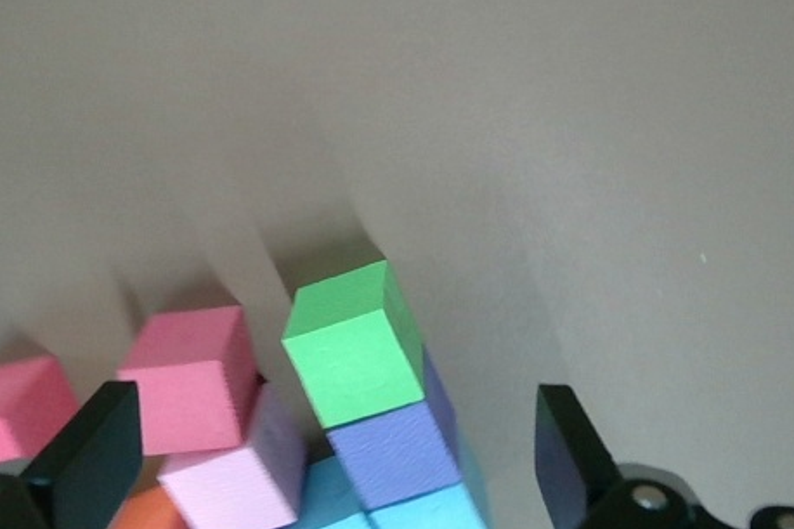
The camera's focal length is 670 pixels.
Query: Along the tool's pointing axis, how far past the tip is the green block at (349, 347)?
Result: Looks like 18.8 centimetres.
